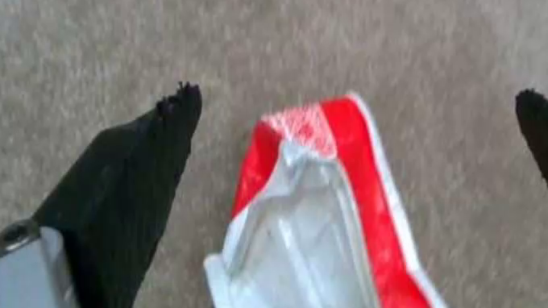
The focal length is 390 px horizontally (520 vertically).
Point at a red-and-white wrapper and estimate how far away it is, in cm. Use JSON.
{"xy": [317, 272], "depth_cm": 18.5}
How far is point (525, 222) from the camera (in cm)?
26.4
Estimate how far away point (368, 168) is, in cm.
21.3
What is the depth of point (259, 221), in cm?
18.6
